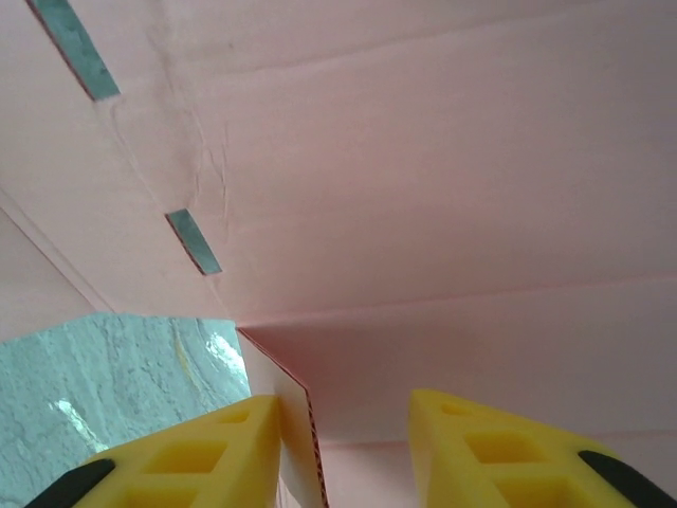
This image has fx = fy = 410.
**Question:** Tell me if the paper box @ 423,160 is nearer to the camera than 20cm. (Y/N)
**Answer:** Y

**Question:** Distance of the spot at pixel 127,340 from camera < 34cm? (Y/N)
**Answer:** Y

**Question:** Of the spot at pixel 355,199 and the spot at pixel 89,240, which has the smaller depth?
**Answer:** the spot at pixel 355,199

